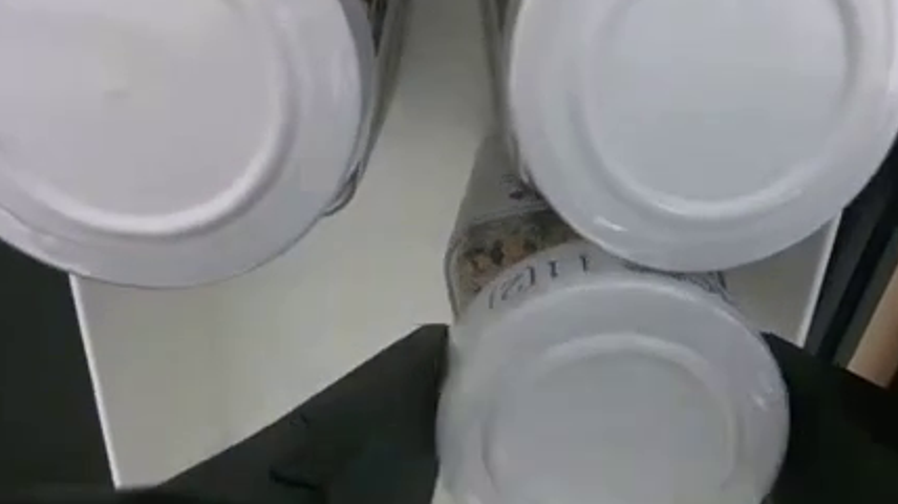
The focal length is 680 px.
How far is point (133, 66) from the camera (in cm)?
7.0
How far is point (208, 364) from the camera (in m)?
0.206
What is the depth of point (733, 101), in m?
0.078
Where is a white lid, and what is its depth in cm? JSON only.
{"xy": [611, 418], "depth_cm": 8.7}
